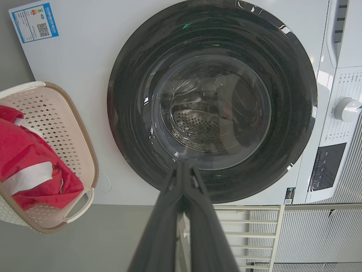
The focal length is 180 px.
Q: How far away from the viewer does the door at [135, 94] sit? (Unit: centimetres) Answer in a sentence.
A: From where the picture was taken, the door at [135, 94] is about 40.7 cm away.
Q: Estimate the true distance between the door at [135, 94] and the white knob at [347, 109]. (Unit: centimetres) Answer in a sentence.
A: Measured point to point, the door at [135, 94] and the white knob at [347, 109] are 46.1 cm apart.
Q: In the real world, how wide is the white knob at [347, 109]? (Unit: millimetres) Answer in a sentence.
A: From the image, the width of the white knob at [347, 109] is estimated at 51 mm.
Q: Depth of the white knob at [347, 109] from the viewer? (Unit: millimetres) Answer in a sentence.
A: Relative to the camera, the white knob at [347, 109] sits at a depth of 381 mm.
